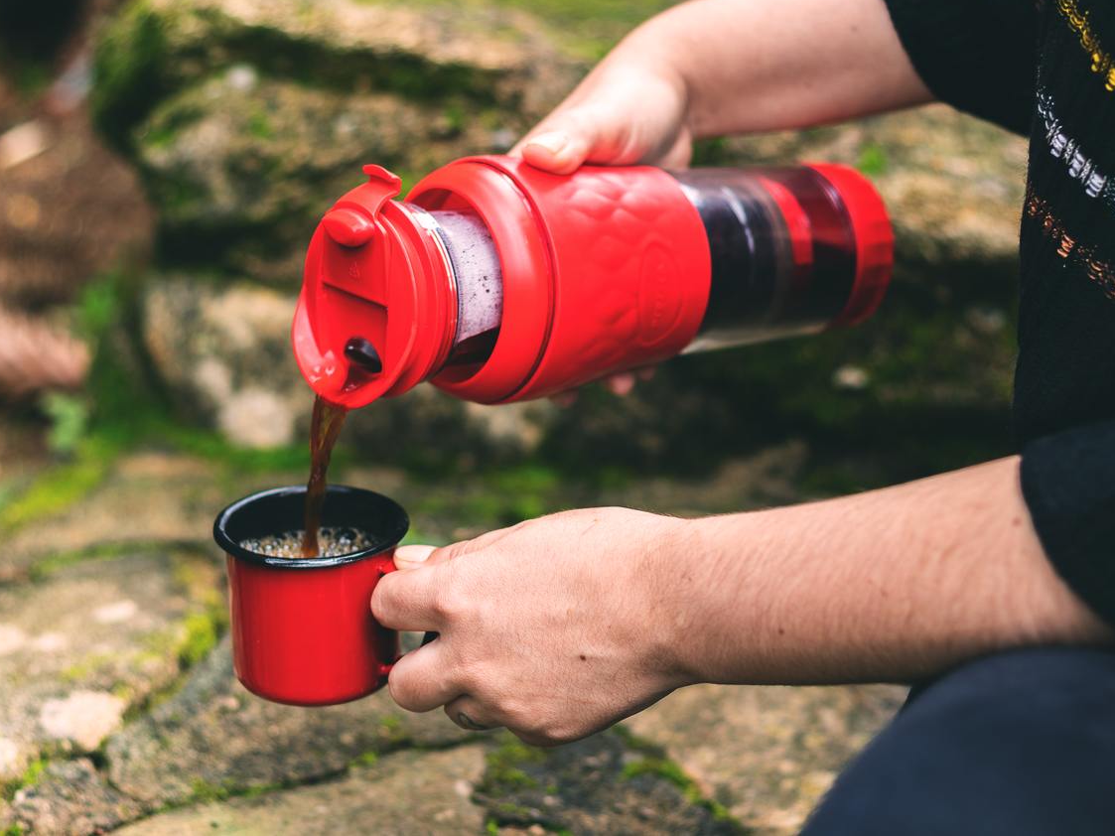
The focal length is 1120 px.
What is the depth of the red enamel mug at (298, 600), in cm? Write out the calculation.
Edges: (303, 486), (303, 707)
Physical size ≈ 22.1 cm
Apparent size = 707 - 486 = 221 px
Depth = focal length * physical size / apparent size = 1120 * 22.1 / 221 = 112.0 cm
